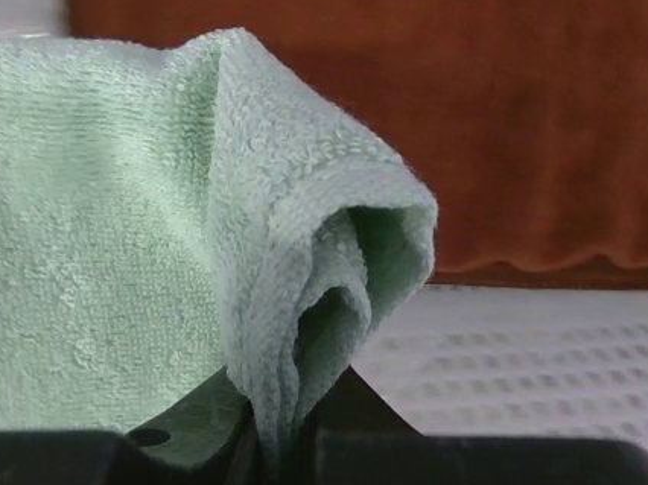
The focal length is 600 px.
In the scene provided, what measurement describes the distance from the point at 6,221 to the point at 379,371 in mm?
191

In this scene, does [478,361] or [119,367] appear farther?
[478,361]

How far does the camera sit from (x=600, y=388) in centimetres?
27.4

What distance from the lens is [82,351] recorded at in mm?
157

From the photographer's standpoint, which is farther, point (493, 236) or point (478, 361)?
point (478, 361)

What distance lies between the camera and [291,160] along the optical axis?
0.094 metres

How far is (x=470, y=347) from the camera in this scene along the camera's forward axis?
29.6 cm

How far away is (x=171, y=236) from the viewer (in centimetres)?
15.3

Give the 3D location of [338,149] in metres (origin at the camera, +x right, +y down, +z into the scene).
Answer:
(0.002, -0.015, 0.095)

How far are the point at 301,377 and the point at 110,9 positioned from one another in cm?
15.7

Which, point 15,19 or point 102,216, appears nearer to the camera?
point 102,216

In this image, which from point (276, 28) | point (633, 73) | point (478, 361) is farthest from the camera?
point (478, 361)

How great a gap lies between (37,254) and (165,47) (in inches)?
3.55

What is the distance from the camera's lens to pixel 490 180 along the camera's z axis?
23.6 centimetres

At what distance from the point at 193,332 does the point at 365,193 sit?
3.32 inches

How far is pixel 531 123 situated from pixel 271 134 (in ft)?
0.528

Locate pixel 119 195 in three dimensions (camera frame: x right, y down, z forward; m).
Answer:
(-0.052, -0.012, 0.151)

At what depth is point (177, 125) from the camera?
136mm

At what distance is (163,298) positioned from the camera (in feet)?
0.513

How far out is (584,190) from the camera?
24.3cm

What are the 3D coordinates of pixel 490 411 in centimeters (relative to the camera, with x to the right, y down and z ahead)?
(8.6, 8.7, 30.7)

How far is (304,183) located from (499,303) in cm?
21.9

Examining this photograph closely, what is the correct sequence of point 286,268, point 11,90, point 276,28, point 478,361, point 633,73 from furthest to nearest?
1. point 478,361
2. point 633,73
3. point 276,28
4. point 11,90
5. point 286,268
